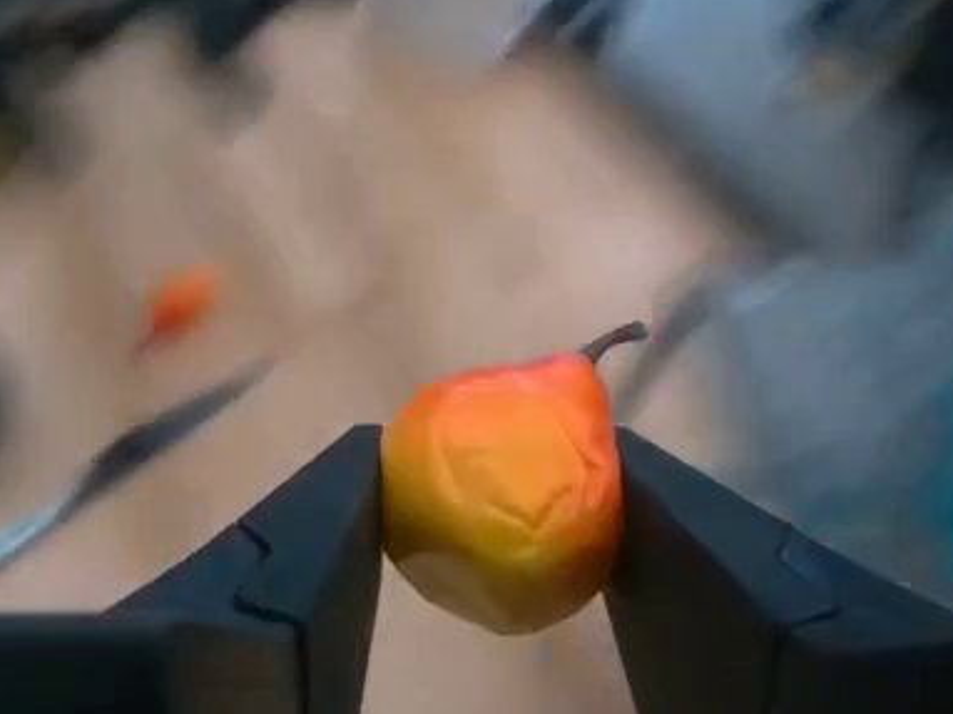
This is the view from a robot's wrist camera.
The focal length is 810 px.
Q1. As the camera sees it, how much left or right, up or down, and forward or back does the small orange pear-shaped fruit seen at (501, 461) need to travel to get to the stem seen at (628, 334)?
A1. Right: 10.7 centimeters, up: 0.7 centimeters, forward: 37.3 centimeters.

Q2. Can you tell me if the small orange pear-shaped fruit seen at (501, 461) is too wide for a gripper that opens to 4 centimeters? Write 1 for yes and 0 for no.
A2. 0

